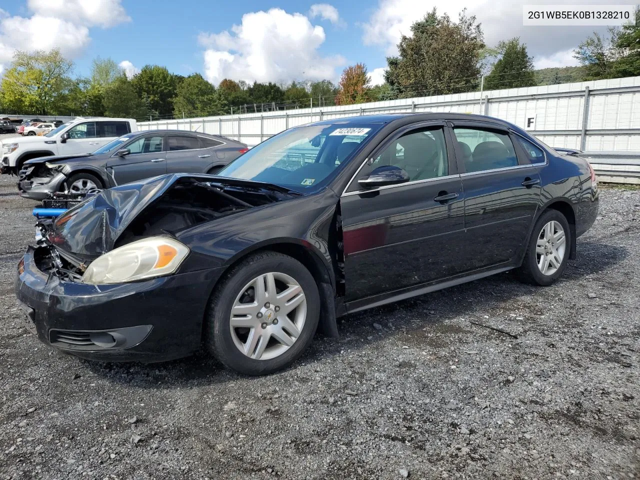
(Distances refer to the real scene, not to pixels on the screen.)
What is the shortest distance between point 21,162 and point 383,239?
13463mm

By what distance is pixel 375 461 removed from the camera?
2.23 metres

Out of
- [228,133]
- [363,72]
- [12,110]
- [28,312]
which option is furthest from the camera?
[12,110]

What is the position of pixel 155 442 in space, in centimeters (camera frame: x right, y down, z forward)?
(-77, 95, 237)

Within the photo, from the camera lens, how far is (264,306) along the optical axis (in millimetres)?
2967

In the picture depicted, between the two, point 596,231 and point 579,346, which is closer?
point 579,346

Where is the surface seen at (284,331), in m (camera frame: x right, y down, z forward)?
(-0.21, 0.55, 3.05)

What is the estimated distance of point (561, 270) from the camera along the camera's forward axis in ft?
15.9

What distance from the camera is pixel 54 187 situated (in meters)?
9.53

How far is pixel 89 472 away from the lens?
2150 millimetres

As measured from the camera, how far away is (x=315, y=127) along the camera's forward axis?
424 centimetres

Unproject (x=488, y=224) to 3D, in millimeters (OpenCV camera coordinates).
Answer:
(1369, -124, 4121)

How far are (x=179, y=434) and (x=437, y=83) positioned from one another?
123ft

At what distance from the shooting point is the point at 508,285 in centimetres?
483

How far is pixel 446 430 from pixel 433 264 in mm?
1545

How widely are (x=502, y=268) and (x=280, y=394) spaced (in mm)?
2444

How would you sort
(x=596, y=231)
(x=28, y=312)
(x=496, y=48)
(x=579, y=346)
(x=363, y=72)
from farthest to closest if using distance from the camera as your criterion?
(x=363, y=72)
(x=496, y=48)
(x=596, y=231)
(x=579, y=346)
(x=28, y=312)

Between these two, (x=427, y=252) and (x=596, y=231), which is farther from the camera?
(x=596, y=231)

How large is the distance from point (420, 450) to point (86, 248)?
2210 millimetres

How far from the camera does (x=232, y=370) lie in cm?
299

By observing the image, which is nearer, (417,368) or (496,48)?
(417,368)

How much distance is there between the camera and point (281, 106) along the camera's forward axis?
36.4m

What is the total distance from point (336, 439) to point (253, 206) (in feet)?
4.64
